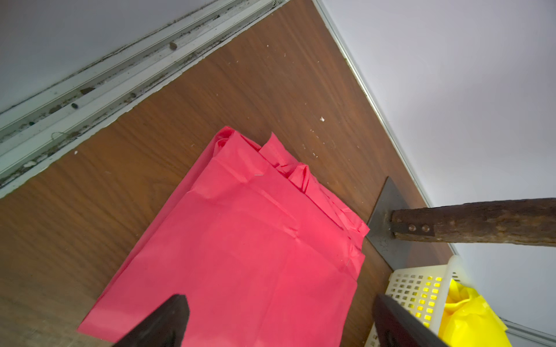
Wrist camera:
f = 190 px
The remaining forward travel before the fingers are even with the flat grey metal plate at column 388, row 210 is 28.0 cm.
The TCP must translate sideways to align with the flat grey metal plate at column 388, row 210, by 23.2 cm right.
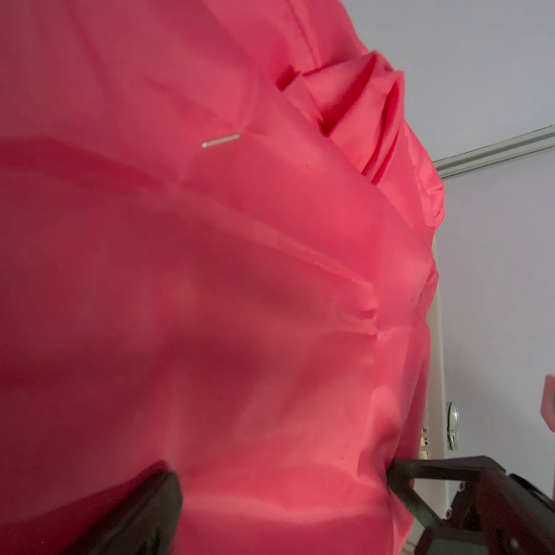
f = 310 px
The remaining forward travel before the fingers are even with the raincoat at column 169, row 263 is 2.4 cm.
The TCP must translate sideways to align with the raincoat at column 169, row 263, by 4.6 cm left.
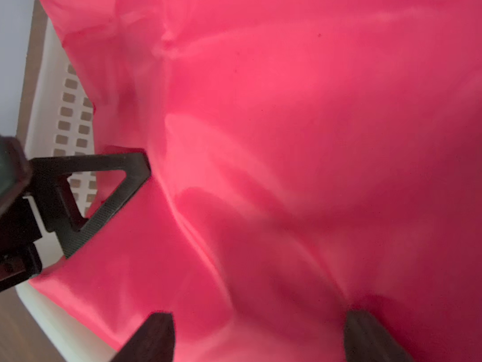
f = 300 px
The remaining forward travel before the fingers are even with the raincoat at column 361, row 99 is 2.5 cm.
The TCP must translate sideways to align with the raincoat at column 361, row 99, by 3.6 cm right.
